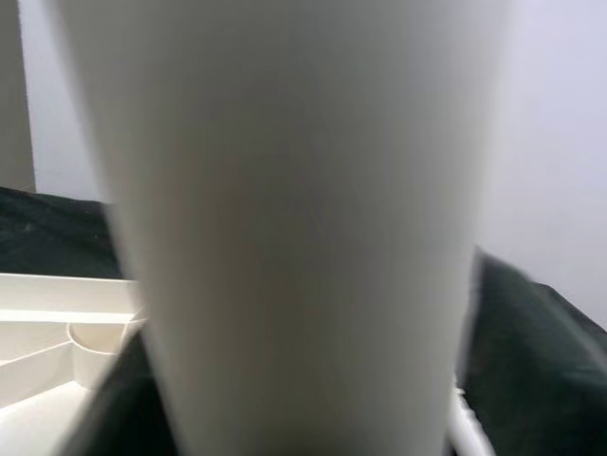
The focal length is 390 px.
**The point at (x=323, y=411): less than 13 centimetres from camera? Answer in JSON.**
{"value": true}

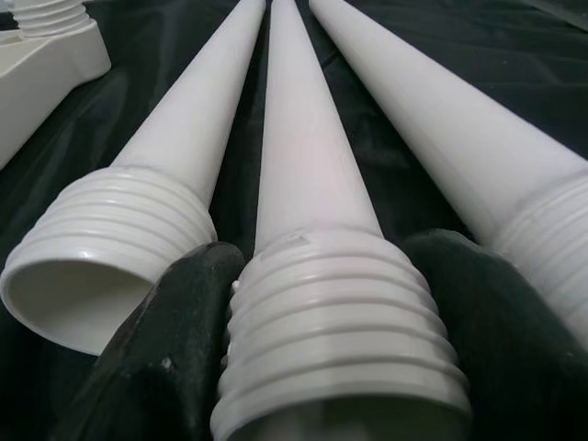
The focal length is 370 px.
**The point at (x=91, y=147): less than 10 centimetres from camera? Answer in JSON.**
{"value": false}

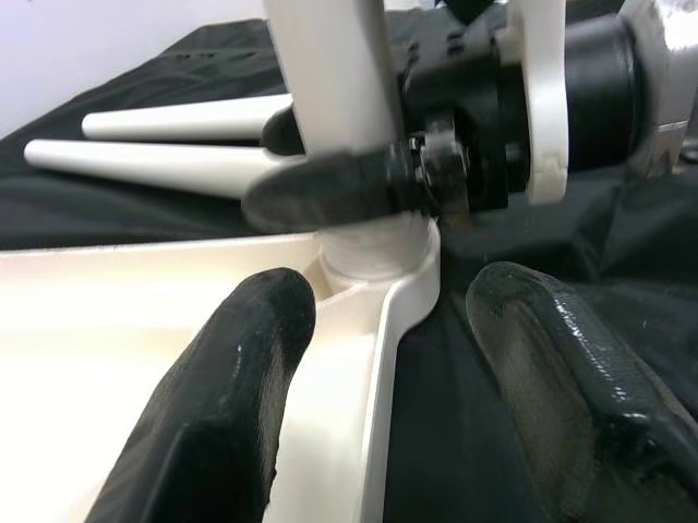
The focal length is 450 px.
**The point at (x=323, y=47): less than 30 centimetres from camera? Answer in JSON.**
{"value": true}

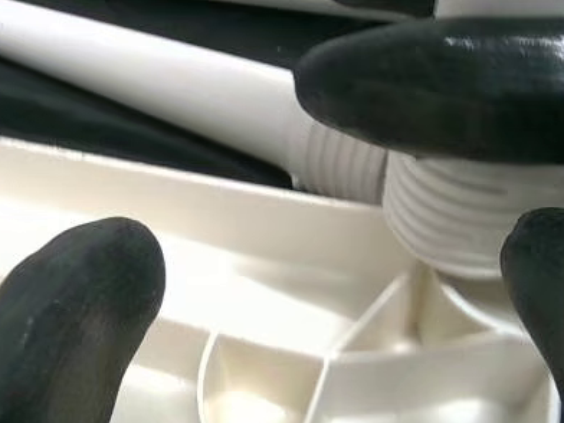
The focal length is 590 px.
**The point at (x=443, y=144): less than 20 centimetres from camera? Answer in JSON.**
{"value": true}

